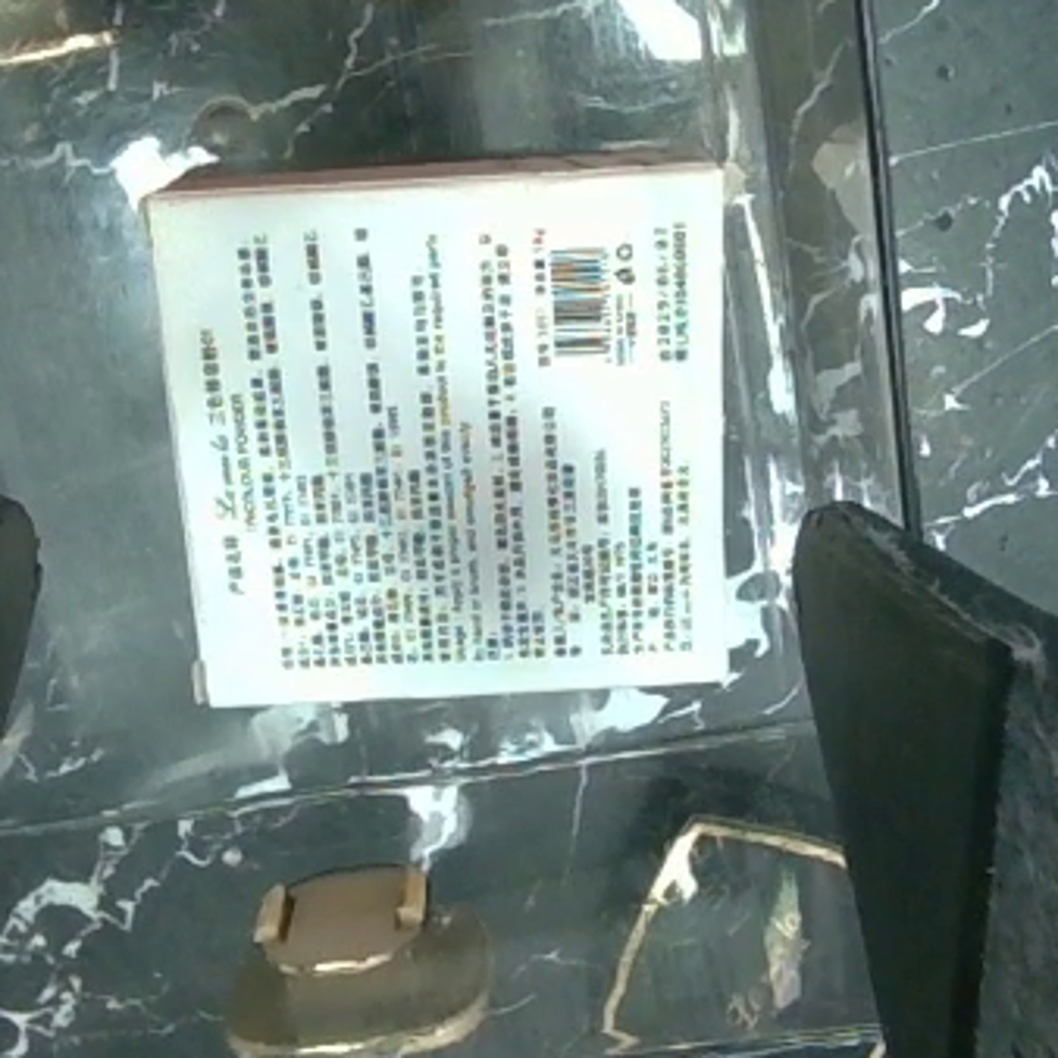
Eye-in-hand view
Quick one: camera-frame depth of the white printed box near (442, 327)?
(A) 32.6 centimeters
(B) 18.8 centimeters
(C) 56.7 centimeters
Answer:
B
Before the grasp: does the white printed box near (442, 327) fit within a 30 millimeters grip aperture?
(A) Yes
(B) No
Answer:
B
